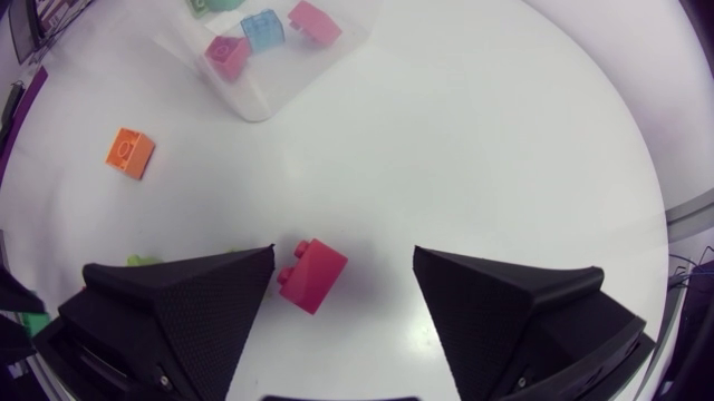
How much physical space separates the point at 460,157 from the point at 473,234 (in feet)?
0.179

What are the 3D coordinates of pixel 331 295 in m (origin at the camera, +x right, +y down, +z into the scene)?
(-0.009, 0.062, 0.135)

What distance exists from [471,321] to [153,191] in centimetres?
20.1

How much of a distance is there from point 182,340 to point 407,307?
12.4 centimetres

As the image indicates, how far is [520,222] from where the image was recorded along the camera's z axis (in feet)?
0.505

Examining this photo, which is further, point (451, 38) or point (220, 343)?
point (451, 38)

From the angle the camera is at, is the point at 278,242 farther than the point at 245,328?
Yes

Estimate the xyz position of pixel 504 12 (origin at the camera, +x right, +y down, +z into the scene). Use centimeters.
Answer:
(22.7, -25.2, 24.6)

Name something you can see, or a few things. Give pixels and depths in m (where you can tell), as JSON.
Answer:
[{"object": "dark pink brick", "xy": [314, 273], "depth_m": 0.110}, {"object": "blue brick", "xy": [264, 30], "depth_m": 0.176}, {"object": "clear container", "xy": [262, 94]}]

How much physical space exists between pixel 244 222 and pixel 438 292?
0.115 metres

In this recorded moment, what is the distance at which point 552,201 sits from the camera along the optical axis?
16.1 centimetres

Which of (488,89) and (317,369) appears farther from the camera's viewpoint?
(488,89)

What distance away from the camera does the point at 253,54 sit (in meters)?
0.185

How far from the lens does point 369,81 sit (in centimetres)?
18.1

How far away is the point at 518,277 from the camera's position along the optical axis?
50 millimetres

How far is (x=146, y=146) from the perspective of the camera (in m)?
0.144

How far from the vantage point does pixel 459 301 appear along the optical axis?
6.9cm

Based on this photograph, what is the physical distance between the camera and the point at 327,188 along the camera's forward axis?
0.154 m
